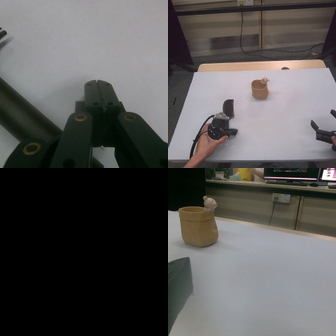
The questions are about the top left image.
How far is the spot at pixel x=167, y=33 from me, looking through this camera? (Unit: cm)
16.4 cm.

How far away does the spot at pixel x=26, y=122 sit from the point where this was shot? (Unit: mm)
74 mm.

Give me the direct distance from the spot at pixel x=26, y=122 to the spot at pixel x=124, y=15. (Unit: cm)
13.9 cm.

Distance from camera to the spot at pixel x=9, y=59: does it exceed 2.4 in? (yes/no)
Yes.

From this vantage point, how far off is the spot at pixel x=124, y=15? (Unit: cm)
15.4 cm.

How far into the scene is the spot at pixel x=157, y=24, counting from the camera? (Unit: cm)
16.4 cm.

